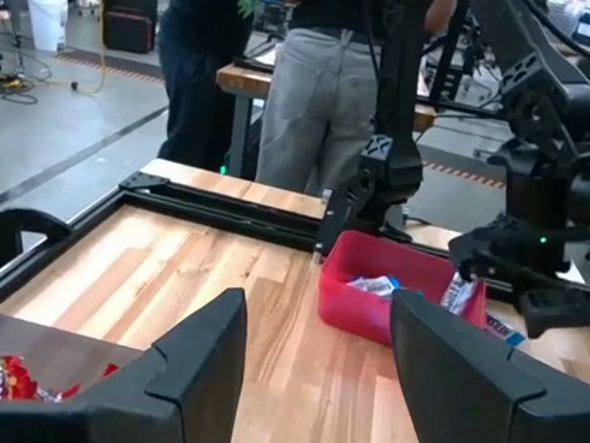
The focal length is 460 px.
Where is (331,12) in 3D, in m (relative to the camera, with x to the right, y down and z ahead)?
(0.078, -0.451, 1.000)

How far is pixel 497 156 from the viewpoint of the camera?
0.463 meters

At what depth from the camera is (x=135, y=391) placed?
0.059m

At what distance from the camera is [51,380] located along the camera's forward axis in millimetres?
354

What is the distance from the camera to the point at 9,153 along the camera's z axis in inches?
106.03

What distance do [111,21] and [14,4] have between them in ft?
2.953

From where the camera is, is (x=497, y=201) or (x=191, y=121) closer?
(x=191, y=121)

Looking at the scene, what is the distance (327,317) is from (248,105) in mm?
1385

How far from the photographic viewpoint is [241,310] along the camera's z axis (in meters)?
0.092

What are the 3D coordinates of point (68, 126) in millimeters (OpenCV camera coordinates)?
(-1596, -667, 3187)

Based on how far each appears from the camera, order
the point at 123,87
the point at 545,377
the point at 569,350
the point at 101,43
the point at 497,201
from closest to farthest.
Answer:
the point at 545,377 < the point at 569,350 < the point at 497,201 < the point at 123,87 < the point at 101,43

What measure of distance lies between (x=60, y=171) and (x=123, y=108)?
1.277m

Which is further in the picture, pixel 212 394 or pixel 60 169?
pixel 60 169

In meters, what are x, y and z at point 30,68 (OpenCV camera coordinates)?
(-2.441, -1.408, 4.161)

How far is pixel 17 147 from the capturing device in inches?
109.71

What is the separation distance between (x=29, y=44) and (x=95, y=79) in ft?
3.962

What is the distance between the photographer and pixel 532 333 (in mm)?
439

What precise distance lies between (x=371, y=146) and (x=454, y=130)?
3903 millimetres

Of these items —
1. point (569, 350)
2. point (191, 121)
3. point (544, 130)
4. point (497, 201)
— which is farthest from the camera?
point (497, 201)

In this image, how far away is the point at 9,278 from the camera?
49.6 cm

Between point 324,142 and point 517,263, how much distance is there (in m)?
0.714

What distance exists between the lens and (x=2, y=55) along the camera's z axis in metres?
4.038

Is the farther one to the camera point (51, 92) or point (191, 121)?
point (51, 92)
